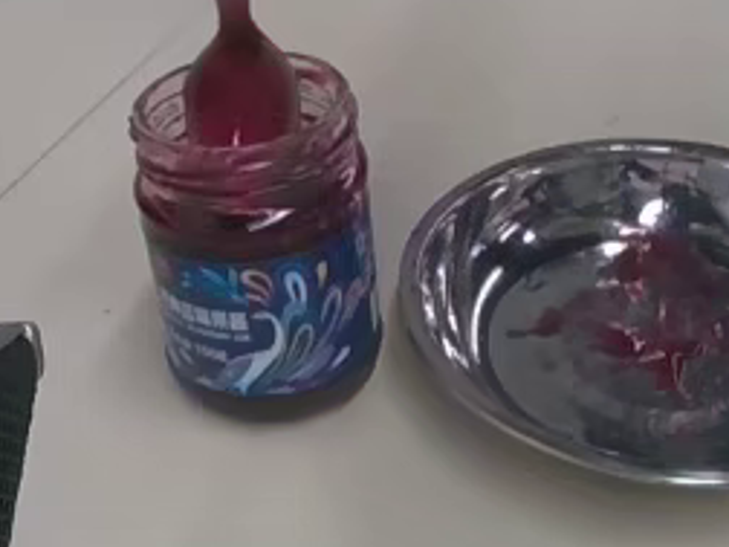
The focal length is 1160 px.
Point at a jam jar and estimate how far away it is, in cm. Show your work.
Location: (261, 230)
Opposite edges: (152, 252), (367, 225)
Size in pixels = √((367 - 152)² + (252 - 225)²) = 217 px
Actual size ≈ 5.0 cm
Depth = focal length × actual size / size in pixels = 1160 × 5.0 / 217 = 26.7 cm
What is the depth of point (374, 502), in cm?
27.0
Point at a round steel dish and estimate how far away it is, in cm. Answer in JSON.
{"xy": [626, 302], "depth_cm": 31.2}
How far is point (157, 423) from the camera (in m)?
0.293
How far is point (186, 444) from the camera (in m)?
0.287
